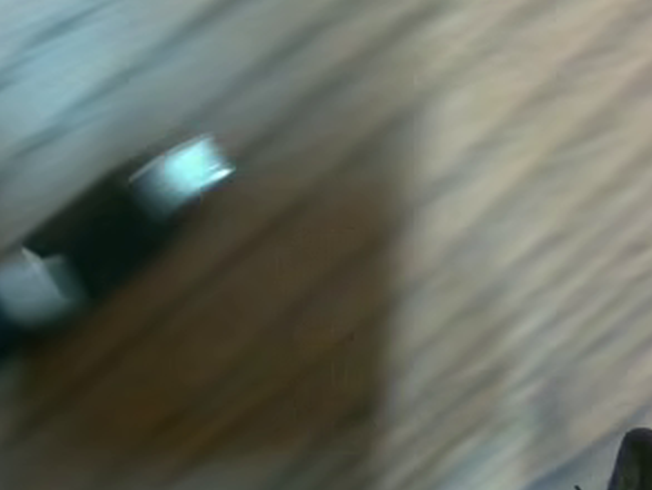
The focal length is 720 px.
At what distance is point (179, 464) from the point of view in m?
0.107

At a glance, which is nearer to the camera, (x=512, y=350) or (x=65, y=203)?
(x=65, y=203)

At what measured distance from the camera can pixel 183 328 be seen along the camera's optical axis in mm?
106

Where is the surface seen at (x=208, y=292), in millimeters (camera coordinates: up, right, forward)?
(-7, -18, 106)

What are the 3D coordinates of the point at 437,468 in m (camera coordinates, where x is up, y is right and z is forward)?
(-0.035, 0.017, 0.119)

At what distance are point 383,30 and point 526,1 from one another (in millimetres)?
24

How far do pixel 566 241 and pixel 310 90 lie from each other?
0.159 ft

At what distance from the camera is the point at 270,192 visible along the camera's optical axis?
10.8 centimetres

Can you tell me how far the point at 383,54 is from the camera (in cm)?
11.0

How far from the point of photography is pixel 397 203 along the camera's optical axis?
11.3 centimetres

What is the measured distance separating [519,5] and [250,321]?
2.57 inches

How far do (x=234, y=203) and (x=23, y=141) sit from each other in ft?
0.103

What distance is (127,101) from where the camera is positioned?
0.332ft

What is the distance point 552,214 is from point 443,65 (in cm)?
3.0

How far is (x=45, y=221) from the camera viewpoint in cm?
9.9

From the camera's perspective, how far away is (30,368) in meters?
0.100

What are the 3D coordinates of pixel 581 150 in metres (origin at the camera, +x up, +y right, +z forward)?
(0.015, 0.041, 0.120)

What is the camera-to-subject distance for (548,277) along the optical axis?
0.395ft

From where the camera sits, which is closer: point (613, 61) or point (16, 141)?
point (16, 141)

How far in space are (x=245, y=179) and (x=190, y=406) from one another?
0.034 metres
